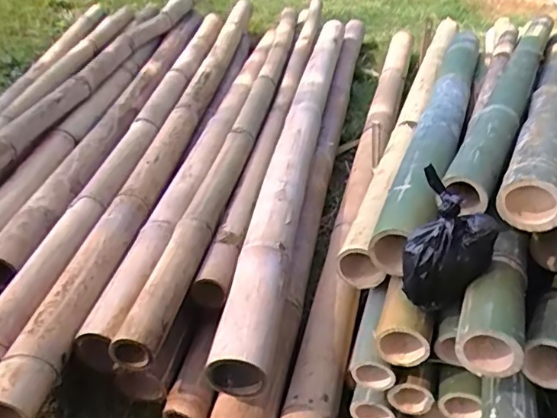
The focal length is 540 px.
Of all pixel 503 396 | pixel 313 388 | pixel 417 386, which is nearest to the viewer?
pixel 503 396

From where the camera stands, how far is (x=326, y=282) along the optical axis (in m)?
0.96

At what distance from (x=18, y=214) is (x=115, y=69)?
604 millimetres

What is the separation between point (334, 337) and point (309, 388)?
9.9cm

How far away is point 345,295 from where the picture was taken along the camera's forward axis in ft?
2.98

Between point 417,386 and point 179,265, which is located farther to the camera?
point 179,265

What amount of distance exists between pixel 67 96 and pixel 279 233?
75.8 cm

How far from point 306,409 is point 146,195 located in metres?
0.51

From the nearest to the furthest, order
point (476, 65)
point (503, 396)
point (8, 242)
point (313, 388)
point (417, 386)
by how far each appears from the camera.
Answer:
1. point (503, 396)
2. point (417, 386)
3. point (313, 388)
4. point (8, 242)
5. point (476, 65)

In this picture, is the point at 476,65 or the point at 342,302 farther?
the point at 476,65

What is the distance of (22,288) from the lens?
2.666 feet

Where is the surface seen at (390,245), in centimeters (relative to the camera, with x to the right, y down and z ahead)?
(14.0, 4.7, 67.4)

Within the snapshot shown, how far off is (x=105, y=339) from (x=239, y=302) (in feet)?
0.63

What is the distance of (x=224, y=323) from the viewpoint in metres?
0.74

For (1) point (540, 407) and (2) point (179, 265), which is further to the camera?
(2) point (179, 265)

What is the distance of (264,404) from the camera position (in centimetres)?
73.8

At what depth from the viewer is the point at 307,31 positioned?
1.85 m

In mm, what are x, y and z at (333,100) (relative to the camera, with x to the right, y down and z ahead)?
(148, -295, 1456)

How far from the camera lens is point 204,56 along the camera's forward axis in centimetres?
156.3

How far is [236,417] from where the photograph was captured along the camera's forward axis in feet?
2.35

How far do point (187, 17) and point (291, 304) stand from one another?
4.206 ft

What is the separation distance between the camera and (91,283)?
831 mm

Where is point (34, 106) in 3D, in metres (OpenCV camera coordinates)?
(-0.573, -0.241, 1.262)
